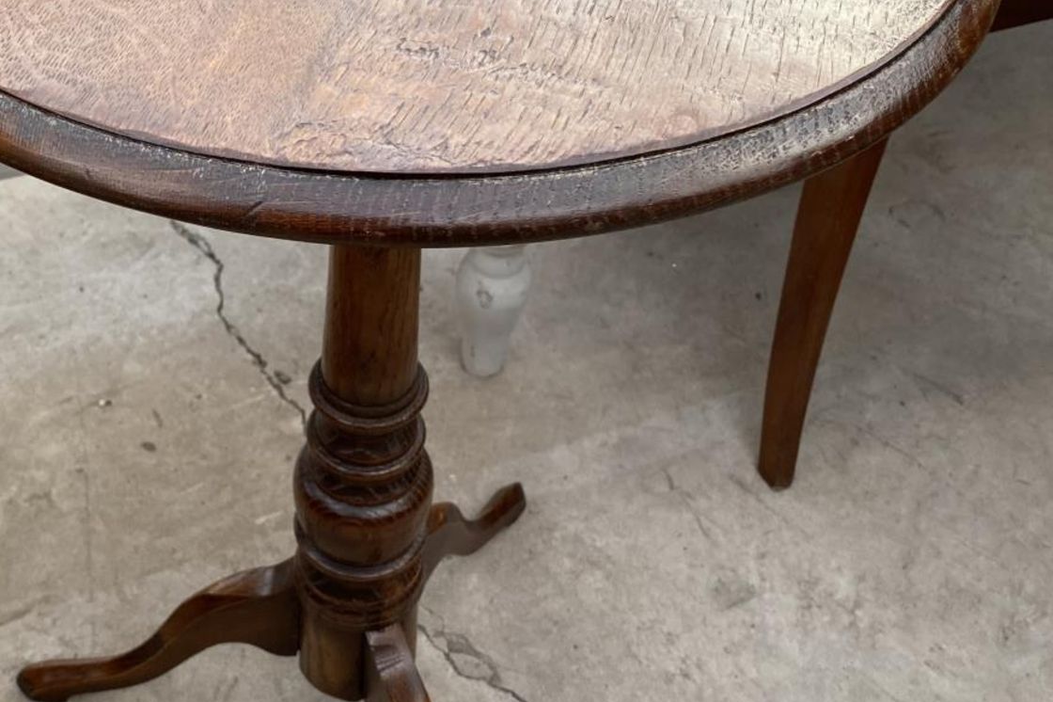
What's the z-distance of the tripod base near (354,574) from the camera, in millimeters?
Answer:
It's 1007 millimeters away.
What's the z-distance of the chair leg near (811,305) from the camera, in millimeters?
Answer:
It's 1218 millimeters away.
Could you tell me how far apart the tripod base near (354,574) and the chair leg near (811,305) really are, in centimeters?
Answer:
Around 37.7 centimeters.
